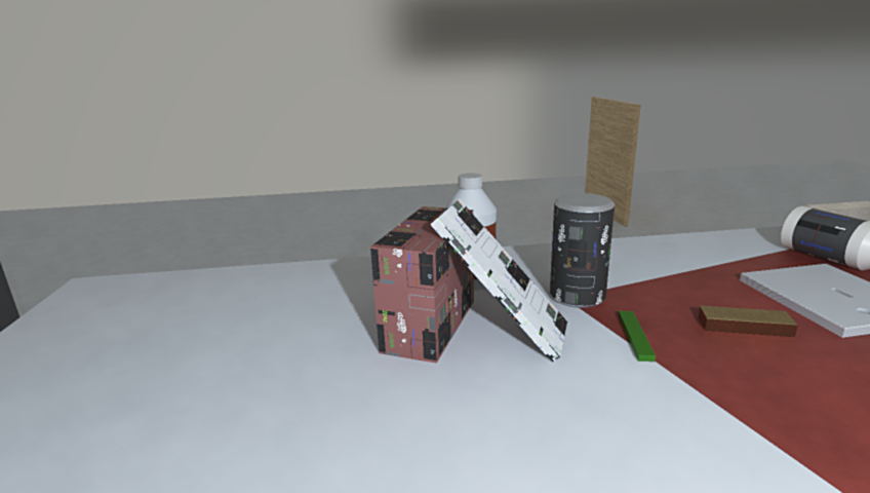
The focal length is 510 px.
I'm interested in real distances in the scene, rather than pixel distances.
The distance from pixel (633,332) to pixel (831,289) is 270 millimetres.
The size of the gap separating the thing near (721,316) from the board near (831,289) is 34 millimetres.
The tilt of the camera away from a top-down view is 70 degrees.
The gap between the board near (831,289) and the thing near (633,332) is 180 millimetres.
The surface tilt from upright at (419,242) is 90 degrees.
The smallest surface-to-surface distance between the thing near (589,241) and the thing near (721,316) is 99 millimetres.
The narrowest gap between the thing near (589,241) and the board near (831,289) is 184 millimetres.
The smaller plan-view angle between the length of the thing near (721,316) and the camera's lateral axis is 13 degrees.
